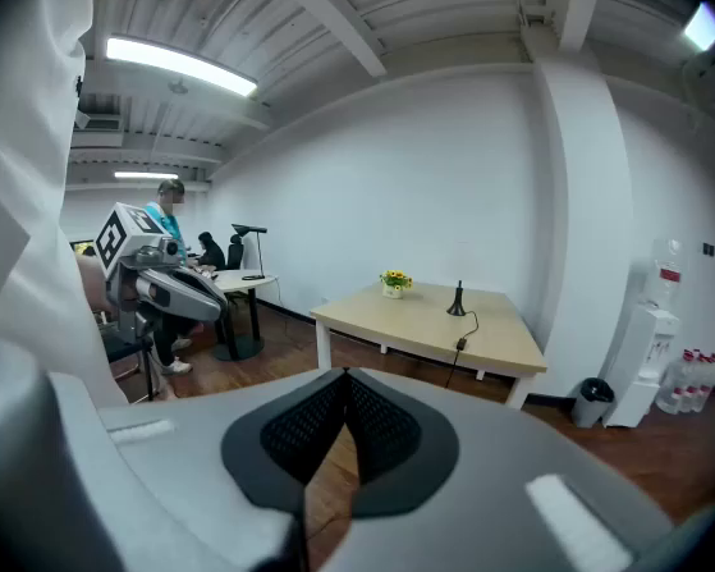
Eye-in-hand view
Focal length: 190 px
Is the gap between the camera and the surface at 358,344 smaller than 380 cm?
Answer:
Yes.
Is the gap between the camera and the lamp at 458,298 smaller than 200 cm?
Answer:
Yes.
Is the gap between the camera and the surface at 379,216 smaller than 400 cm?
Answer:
Yes.
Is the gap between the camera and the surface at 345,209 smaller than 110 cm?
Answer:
No.
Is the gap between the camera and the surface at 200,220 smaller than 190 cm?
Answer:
No.
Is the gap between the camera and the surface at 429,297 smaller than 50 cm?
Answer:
No.
